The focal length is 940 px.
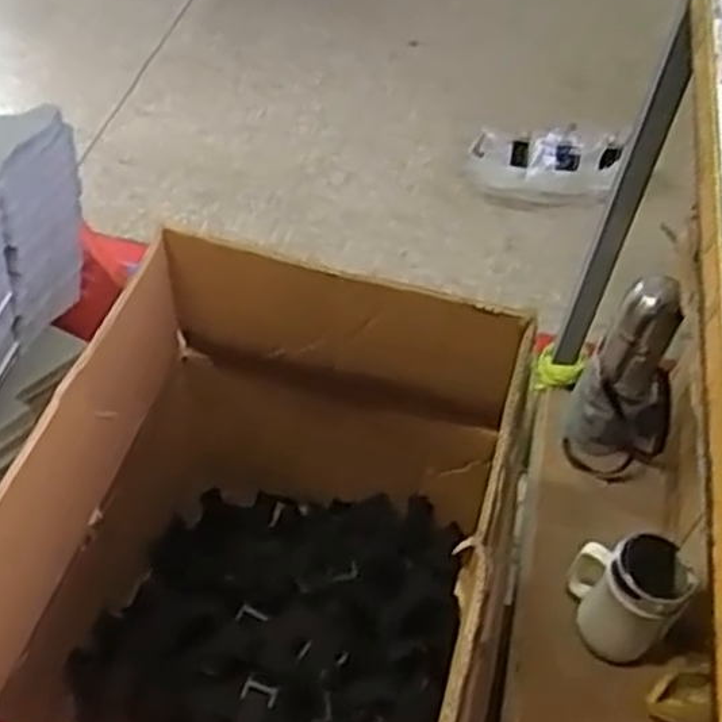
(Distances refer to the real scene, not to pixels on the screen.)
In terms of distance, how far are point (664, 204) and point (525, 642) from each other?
0.957 metres

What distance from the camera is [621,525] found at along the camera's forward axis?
1.020 m

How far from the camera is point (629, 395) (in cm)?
102.0

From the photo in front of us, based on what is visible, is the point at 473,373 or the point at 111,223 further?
the point at 111,223

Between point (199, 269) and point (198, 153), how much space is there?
921 mm

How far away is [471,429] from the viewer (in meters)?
0.931

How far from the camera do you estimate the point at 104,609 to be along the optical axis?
102.2 cm

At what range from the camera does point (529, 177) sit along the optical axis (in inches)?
65.10

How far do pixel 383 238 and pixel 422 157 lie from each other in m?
0.160

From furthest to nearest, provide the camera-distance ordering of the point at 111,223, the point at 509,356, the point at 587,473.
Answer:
1. the point at 111,223
2. the point at 587,473
3. the point at 509,356

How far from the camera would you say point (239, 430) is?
3.405 feet

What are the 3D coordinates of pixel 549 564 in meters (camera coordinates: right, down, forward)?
(0.202, 0.218, 1.013)

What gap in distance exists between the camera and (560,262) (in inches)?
63.50

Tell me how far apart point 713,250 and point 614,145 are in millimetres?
1132

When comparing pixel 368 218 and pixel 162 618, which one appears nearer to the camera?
pixel 162 618

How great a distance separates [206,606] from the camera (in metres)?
0.950

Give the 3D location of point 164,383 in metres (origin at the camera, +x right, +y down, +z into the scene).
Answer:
(-0.213, 0.024, 1.006)

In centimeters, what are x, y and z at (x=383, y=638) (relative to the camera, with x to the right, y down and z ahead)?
(2.1, 26.4, 89.2)

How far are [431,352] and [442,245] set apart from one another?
0.767 meters

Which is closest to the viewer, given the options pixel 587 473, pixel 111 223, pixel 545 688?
pixel 545 688

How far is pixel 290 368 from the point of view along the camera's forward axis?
3.075 feet

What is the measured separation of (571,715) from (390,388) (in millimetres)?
363

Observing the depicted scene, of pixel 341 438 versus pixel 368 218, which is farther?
pixel 368 218
